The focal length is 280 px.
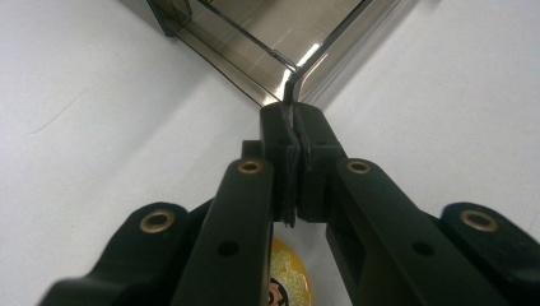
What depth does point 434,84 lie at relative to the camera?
0.120 meters

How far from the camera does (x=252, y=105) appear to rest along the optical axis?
0.385ft

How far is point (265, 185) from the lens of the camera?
0.215 feet

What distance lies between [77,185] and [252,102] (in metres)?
0.077

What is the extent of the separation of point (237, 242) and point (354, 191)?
30 mm

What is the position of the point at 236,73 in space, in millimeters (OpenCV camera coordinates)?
(-15, -35, 121)

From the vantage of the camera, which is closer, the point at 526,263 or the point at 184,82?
the point at 526,263

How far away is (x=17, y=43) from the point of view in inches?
5.01

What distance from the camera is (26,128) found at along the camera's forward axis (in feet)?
0.377

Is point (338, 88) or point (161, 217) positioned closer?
point (161, 217)

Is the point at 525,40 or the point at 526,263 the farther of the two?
the point at 525,40

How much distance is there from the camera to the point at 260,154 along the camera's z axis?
83 millimetres

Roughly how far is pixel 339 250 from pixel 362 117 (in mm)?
61

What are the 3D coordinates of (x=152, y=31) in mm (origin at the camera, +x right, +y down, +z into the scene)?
(-55, -57, 129)

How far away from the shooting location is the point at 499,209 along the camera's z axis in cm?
10.4

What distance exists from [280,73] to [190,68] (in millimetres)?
40

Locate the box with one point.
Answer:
(289,96)

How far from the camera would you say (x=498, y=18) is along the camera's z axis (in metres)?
0.130
